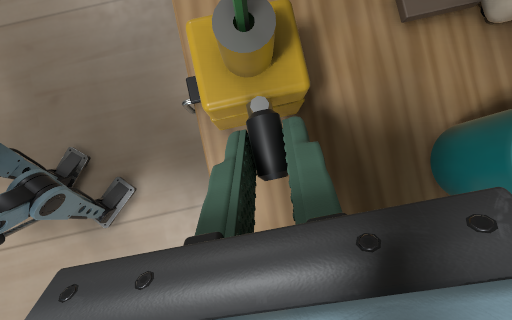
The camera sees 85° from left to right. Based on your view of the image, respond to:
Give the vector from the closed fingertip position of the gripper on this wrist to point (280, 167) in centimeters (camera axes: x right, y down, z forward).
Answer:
(0.5, 1.4, -1.6)

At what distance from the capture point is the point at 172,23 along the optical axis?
1.176 m

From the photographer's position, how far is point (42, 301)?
0.069m

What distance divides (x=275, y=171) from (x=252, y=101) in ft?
0.129

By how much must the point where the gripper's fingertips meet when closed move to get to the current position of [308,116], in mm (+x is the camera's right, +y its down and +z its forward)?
(45, -33, 130)

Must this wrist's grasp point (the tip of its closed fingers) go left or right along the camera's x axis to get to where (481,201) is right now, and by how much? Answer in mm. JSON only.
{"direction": "right", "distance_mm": 39}

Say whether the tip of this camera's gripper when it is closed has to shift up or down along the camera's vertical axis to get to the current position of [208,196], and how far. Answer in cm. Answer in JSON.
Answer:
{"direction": "down", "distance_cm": 2.5}

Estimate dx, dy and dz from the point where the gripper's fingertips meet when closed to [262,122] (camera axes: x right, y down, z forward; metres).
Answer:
(-0.004, -0.007, -0.015)

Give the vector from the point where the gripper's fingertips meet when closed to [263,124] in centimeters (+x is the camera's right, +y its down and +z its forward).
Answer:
(-0.3, -0.6, -1.5)

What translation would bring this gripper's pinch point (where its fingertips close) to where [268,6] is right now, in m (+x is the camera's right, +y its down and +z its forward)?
(0.000, -0.076, 0.007)

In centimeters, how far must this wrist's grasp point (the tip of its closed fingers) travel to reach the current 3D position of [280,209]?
14.0

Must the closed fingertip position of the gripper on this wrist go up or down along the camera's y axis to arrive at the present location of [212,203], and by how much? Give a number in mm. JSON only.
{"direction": "down", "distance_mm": 27}

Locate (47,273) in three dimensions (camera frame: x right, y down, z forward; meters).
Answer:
(-0.834, 0.454, 1.130)

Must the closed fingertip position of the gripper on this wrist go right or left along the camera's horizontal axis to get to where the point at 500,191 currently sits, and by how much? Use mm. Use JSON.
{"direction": "right", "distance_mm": 43}

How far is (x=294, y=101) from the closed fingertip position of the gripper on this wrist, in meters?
0.086

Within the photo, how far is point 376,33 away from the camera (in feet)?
0.936

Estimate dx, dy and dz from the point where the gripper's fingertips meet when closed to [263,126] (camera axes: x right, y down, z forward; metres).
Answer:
(-0.003, -0.005, -0.015)

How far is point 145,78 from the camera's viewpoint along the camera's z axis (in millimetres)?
1166
